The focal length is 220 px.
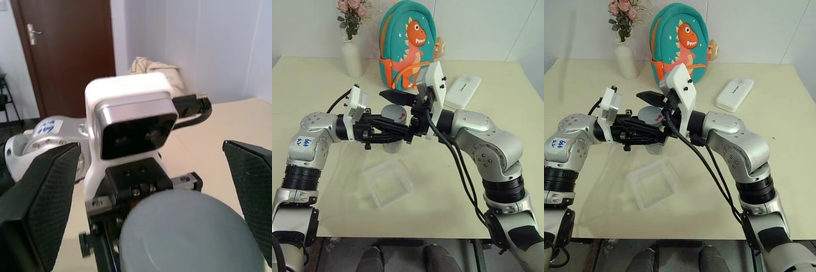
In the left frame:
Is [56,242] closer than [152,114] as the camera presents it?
Yes

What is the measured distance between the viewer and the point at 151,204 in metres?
0.09

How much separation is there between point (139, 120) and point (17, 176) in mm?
148

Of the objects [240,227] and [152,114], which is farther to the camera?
[152,114]

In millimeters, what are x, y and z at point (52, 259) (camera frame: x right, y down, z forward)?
(-26, 38, 69)

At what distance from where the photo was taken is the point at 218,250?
0.235 feet

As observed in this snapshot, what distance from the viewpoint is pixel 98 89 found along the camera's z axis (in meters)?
0.11

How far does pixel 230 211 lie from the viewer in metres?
0.08

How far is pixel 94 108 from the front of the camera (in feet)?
0.37

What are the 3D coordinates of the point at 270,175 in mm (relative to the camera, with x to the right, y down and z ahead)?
(42, 12, 69)

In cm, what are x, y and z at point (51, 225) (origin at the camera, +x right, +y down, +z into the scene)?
(-2.6, 2.7, 6.8)

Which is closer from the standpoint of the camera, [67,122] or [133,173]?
[133,173]

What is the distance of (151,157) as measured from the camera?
5.81 inches

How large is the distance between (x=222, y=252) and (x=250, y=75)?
89.3 cm

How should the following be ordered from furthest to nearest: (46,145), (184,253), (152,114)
(46,145), (152,114), (184,253)

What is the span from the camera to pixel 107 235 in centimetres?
12.3

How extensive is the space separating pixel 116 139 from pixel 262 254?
0.08 metres

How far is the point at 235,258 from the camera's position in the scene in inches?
2.77

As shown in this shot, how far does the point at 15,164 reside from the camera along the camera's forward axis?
0.656 feet

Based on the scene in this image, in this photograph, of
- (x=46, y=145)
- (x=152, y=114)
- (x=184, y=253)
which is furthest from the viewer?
(x=46, y=145)

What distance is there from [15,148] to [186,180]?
6.18 inches

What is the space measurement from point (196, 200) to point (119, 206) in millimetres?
51

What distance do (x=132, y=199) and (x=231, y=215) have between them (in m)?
0.06
